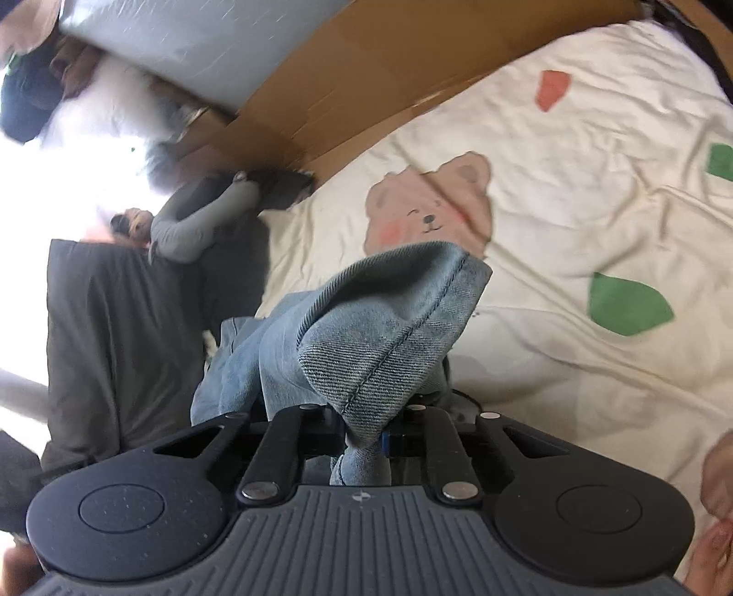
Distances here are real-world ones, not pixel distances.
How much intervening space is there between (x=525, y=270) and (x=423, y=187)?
187 millimetres

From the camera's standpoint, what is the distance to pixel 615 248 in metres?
0.224

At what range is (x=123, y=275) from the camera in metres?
0.637

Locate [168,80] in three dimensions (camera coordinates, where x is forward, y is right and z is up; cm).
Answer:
(53.4, -43.3, 51.2)

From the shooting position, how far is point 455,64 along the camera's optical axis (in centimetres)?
41.9

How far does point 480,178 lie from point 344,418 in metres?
0.346

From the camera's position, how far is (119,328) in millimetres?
612

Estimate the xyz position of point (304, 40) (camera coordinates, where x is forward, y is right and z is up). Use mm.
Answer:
(429, -98, 450)

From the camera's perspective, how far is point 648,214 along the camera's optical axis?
0.202 m

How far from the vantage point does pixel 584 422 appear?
0.203 m

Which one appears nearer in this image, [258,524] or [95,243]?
[258,524]

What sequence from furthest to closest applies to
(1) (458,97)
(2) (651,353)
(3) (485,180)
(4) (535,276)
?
(1) (458,97), (3) (485,180), (4) (535,276), (2) (651,353)

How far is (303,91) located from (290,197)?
22.2 centimetres

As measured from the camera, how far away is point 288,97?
558 millimetres

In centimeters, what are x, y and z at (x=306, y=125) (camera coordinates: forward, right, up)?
(63.0, -12.0, 38.8)

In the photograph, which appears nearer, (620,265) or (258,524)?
(258,524)

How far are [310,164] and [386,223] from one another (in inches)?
15.62

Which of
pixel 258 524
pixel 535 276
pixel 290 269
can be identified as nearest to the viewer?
pixel 258 524

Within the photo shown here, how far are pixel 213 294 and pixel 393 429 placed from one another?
2.095ft

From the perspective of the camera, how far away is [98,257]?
61.1cm

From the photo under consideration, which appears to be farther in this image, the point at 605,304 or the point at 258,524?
the point at 605,304

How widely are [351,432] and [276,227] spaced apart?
57.0 centimetres

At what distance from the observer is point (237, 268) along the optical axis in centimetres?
59.7
